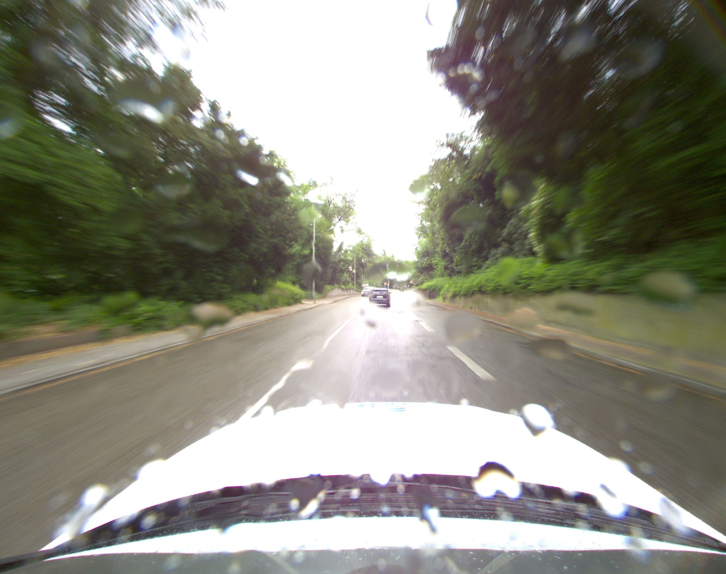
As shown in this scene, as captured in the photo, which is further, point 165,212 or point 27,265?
point 165,212

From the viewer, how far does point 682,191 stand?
5.60 metres

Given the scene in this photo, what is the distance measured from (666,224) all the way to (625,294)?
121 inches

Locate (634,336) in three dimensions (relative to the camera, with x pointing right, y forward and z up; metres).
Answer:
(6.64, 7.20, -1.20)

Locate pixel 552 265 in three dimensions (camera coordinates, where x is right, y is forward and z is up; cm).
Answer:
(727, 1143, 82)

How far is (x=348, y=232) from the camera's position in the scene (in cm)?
6035

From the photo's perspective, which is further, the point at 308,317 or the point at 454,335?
the point at 308,317

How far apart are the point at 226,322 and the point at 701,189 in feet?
52.9

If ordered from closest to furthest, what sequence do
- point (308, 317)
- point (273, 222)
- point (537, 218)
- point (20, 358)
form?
point (20, 358) → point (537, 218) → point (308, 317) → point (273, 222)

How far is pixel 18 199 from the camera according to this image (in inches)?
301

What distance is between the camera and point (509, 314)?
14.7 m

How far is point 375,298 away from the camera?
2551 centimetres

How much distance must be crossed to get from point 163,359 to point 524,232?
16447 millimetres

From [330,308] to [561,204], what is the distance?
18.5 meters

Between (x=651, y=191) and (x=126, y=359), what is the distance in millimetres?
13101

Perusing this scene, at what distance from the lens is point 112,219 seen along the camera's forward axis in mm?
11324

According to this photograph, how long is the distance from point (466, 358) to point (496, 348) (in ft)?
5.33

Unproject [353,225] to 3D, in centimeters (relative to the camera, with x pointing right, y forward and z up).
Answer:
(-176, 6233, 1226)

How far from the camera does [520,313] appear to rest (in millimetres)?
13488

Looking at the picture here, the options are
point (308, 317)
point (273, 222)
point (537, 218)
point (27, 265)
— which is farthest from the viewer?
point (273, 222)

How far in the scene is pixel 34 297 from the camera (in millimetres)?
9726

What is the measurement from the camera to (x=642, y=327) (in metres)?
6.98

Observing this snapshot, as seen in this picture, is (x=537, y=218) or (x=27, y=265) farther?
(x=537, y=218)
